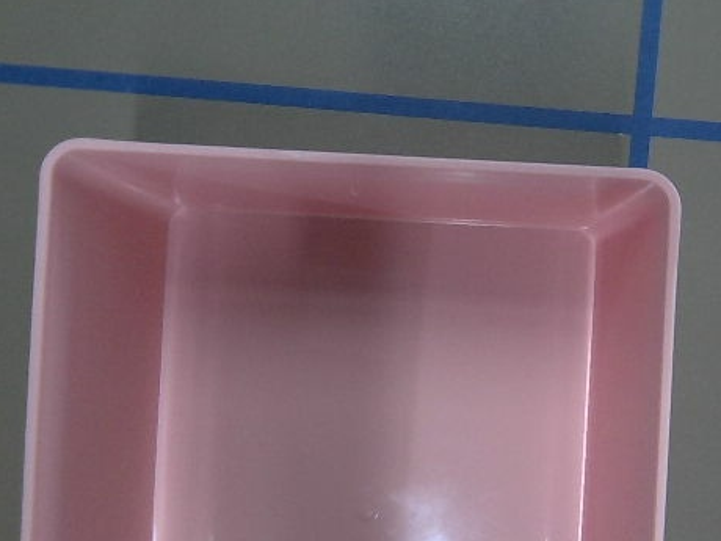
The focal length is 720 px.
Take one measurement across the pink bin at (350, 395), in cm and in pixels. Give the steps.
Real size ≈ 24.6 cm
Edge pixels: (29, 415), (664, 449)
Size in the image = sqrt((664 - 29)^2 + (449 - 415)^2) = 636 px
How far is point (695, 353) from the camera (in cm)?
38.2
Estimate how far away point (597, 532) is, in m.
0.360
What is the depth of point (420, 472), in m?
0.378
